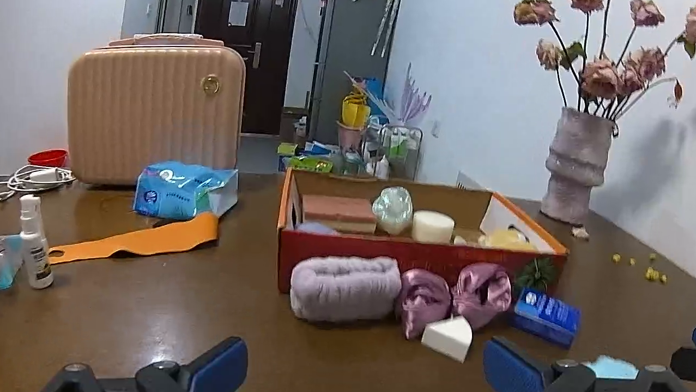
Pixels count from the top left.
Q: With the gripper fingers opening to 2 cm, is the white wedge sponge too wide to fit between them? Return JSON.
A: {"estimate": true}
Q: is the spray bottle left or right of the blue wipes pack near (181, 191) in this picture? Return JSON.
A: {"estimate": "left"}
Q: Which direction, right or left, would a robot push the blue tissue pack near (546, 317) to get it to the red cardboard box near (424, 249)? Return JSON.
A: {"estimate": "left"}
